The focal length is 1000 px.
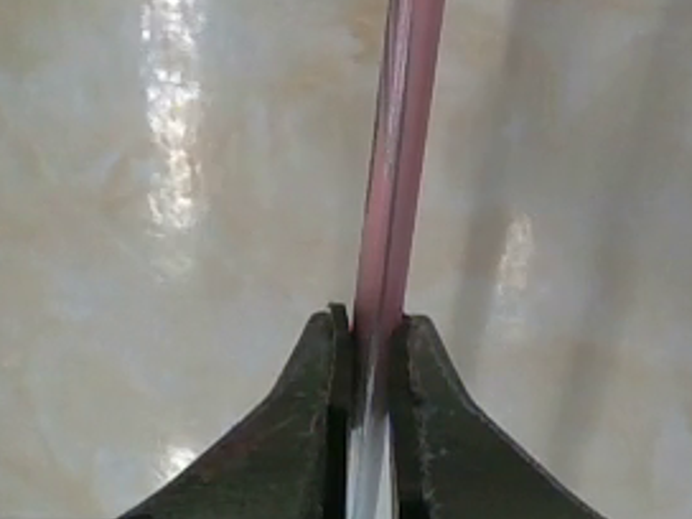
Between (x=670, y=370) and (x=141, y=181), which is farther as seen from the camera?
(x=141, y=181)

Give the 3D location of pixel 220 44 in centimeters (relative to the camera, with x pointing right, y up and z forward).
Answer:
(-2.5, 4.2, 19.6)

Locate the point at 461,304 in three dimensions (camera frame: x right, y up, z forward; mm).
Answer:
(23, -9, 200)

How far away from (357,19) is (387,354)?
0.080 meters

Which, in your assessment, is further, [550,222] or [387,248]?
[550,222]

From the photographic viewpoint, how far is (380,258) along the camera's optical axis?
0.130m

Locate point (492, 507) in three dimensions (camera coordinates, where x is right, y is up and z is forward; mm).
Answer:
(12, -20, 80)

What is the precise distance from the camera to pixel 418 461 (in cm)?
9.1

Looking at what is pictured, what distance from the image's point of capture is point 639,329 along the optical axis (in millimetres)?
190

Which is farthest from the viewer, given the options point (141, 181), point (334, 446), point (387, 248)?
point (141, 181)

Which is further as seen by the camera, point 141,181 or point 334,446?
point 141,181

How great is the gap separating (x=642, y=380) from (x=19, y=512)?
16.3 cm

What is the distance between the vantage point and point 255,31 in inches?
7.57

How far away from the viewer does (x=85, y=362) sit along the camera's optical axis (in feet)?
0.780

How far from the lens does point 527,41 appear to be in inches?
6.92

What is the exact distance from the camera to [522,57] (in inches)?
6.97

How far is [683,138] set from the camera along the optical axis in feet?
0.569

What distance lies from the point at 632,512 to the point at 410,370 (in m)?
0.110

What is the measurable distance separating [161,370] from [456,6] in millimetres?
108

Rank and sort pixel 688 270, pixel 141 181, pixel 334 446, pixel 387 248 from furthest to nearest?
pixel 141 181
pixel 688 270
pixel 387 248
pixel 334 446

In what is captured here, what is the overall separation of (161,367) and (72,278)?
0.028 meters

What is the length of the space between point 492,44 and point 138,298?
0.325ft

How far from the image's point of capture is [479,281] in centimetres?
19.7
